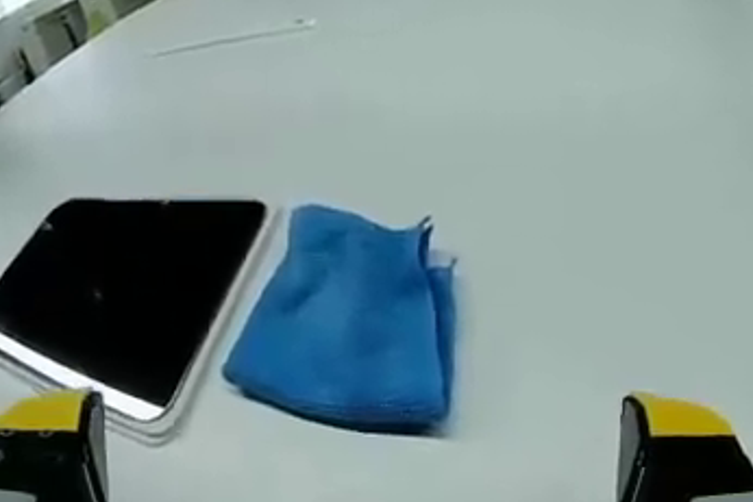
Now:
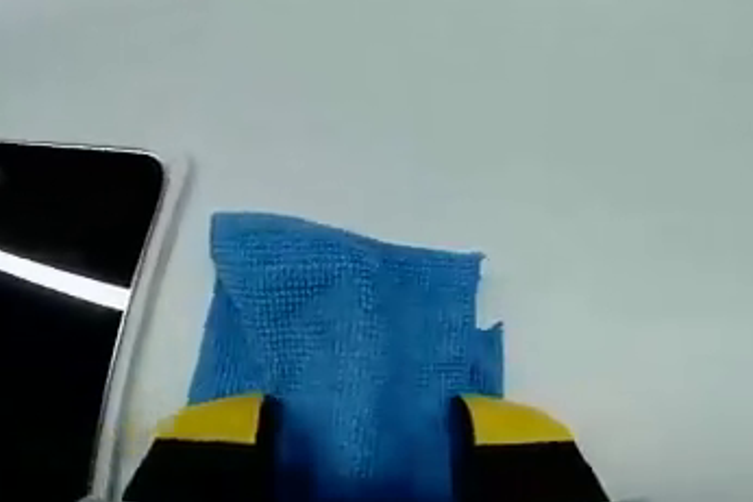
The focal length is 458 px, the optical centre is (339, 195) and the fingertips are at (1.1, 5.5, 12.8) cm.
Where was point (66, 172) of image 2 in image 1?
[196, 212]
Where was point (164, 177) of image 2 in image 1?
[265, 211]
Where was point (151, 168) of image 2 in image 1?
[257, 207]
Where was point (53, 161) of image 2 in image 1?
[183, 209]
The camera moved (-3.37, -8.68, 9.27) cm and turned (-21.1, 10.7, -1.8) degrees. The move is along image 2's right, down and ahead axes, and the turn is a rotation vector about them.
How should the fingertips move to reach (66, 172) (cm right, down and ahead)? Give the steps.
In image 1: (196, 212)
Lens distortion: significant, but it mostly cancels in the depth
With the camera's turn undone = (196, 212) rotated by (21.1, -10.7, 1.8) degrees = (84, 24)
Shift in y = 24 - 172 = -148 px
Pixels from centre = 24 - 195 = -171 px
Depth = (focal length * move down - pixels from centre * move ahead) / shift = (458 * (-8.68) - (-171) * 9.27) / (-148) = (-3975.44 - (-1585.17)) / (-148) = -2390.27 / (-148) = 16.2 cm
Right of the camera ~ -11.2 cm
Down from the camera ~ -0.9 cm
From the fingertips = (right, down, depth) - fingertips = (-11.2, -0.9, 16.2) - (1.1, 5.5, 12.8) = (-12.3, -6.4, 3.4) cm
Is that point where the fingertips would close? no
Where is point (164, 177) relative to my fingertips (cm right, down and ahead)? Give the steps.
In image 1: (265, 211)
Lens distortion: small
With the camera's turn undone = (265, 211) rotated by (21.1, -10.7, 1.8) degrees = (167, 28)
Shift in y = 28 - 177 = -149 px
Pixels from centre = 28 - 195 = -167 px
Depth = (focal length * move down - pixels from centre * move ahead) / shift = (458 * (-8.68) - (-167) * 9.27) / (-149) = (-3975.44 - (-1548.09)) / (-149) = -2427.35 / (-149) = 16.3 cm
Right of the camera ~ -6.6 cm
Down from the camera ~ -0.7 cm
From the fingertips = (right, down, depth) - fingertips = (-6.6, -0.7, 16.3) - (1.1, 5.5, 12.8) = (-7.7, -6.2, 3.5) cm
Is that point where the fingertips would close? no
